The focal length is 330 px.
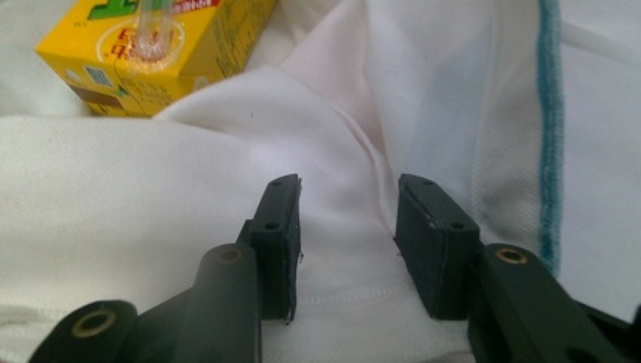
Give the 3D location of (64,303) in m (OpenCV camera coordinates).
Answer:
(-0.066, 0.031, 0.084)

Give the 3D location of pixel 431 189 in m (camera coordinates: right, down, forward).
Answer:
(0.029, 0.002, 0.086)

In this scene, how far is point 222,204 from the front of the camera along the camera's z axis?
0.094 metres

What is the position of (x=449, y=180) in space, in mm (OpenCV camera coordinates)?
(34, 0, 87)

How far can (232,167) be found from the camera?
0.102 meters

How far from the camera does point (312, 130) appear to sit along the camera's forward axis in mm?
125

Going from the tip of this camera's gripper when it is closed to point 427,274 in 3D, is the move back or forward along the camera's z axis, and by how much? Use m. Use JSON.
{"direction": "back", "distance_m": 0.034}

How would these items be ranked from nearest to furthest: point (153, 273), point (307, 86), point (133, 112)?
1. point (153, 273)
2. point (307, 86)
3. point (133, 112)

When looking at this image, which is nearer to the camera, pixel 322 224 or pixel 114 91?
pixel 322 224

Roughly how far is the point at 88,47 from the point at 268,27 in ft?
0.311

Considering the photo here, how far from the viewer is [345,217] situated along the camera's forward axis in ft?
0.349

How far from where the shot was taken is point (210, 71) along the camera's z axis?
0.144 metres

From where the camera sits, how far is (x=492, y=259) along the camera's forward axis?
6.6 cm

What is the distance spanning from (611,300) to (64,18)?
0.248m

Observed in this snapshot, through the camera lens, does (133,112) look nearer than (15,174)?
No

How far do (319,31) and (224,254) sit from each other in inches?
4.41

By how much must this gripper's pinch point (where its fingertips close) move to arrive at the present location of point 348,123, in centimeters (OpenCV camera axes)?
(0.2, -2.8, 1.0)

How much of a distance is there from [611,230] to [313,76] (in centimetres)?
14.1

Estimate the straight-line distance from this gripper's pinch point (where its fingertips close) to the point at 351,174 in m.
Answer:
0.015

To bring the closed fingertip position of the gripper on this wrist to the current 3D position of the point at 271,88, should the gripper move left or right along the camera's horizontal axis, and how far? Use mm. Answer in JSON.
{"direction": "left", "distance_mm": 28}

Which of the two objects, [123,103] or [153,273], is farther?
[123,103]

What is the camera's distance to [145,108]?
0.477 ft

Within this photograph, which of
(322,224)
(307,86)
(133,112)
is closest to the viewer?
(322,224)

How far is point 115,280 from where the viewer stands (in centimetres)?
8.3

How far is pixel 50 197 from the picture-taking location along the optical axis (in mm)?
96

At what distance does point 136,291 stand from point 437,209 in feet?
0.257

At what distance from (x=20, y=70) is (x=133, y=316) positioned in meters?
0.177
